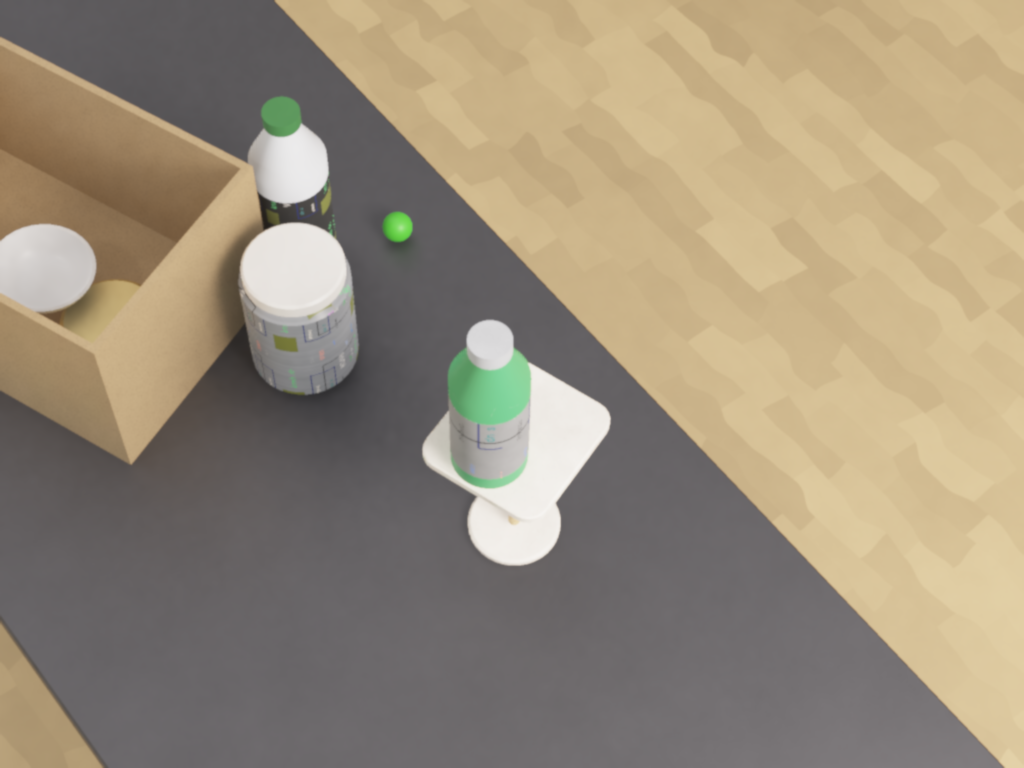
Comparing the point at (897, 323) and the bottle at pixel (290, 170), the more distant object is the point at (897, 323).
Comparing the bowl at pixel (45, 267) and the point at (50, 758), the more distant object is the point at (50, 758).
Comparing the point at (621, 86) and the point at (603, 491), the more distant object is the point at (621, 86).
